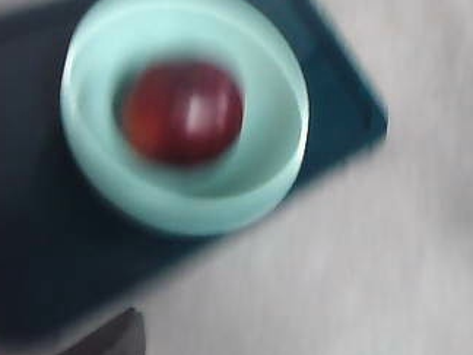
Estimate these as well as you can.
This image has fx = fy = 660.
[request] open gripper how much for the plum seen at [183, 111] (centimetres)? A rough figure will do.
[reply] 6 centimetres
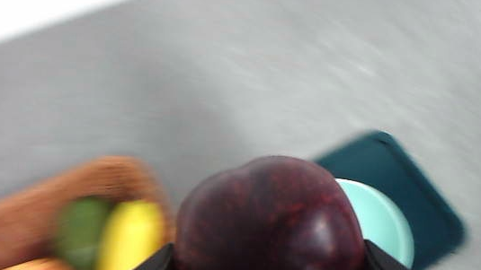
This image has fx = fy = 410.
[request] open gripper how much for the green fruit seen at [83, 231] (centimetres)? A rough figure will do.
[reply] 4 centimetres
